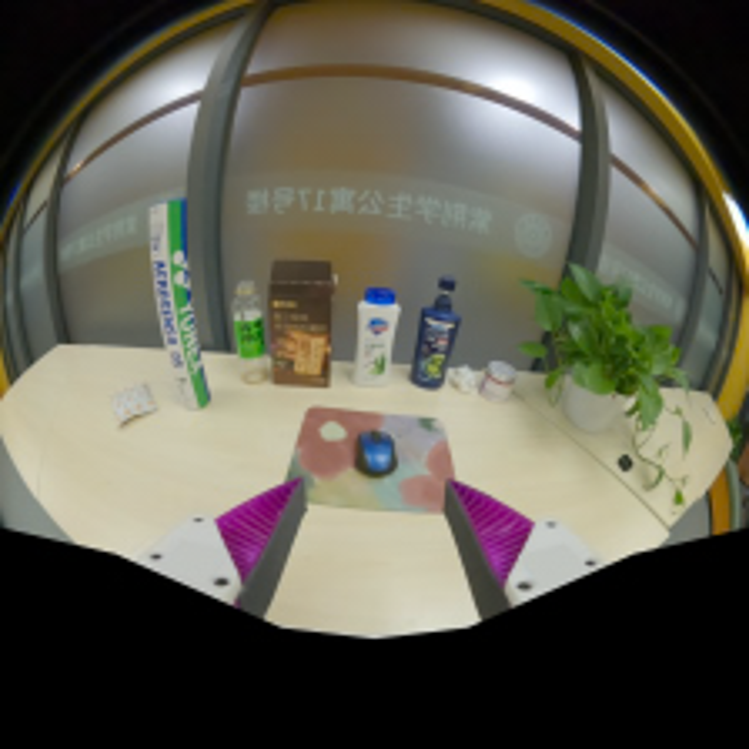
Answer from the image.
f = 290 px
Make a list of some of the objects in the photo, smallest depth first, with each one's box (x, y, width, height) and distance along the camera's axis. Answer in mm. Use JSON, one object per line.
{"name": "shuttlecock tube", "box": [150, 201, 61, 210], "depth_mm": 300}
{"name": "blue computer mouse", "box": [354, 431, 44, 47], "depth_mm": 416}
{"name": "white tissue packet", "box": [110, 385, 47, 40], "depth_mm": 439}
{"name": "colorful mouse pad", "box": [288, 408, 167, 104], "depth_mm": 475}
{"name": "brown box", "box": [268, 261, 66, 127], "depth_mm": 487}
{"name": "white bottle", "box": [234, 281, 34, 104], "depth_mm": 506}
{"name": "white bottle", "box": [354, 288, 47, 97], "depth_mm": 528}
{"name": "dark blue pump bottle", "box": [411, 274, 50, 114], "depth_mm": 547}
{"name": "small white jar", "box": [478, 361, 37, 40], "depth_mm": 586}
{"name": "crumpled white paper", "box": [448, 364, 30, 31], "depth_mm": 638}

